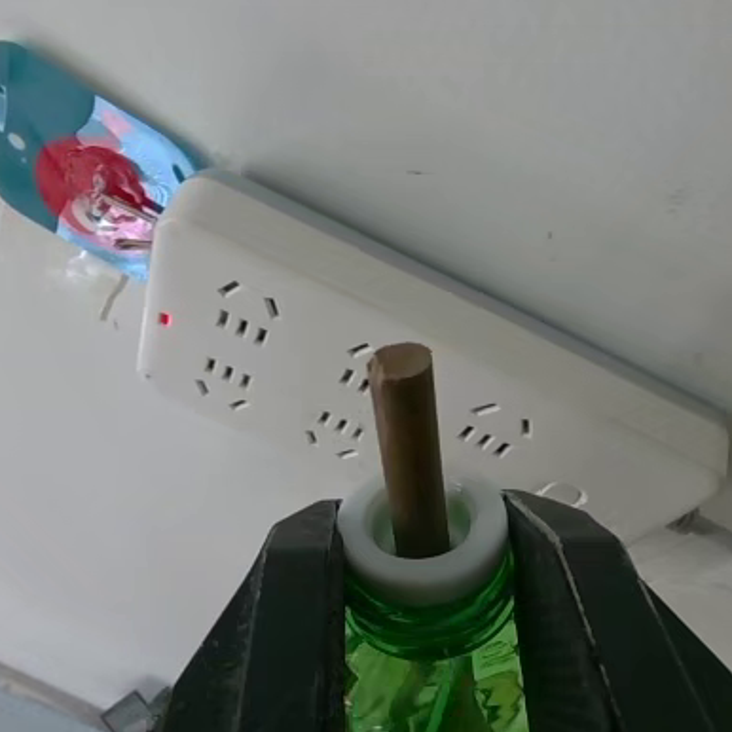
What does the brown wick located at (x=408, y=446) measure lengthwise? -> It's 2.6 cm long.
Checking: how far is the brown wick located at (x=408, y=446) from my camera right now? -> The depth is 8.3 cm.
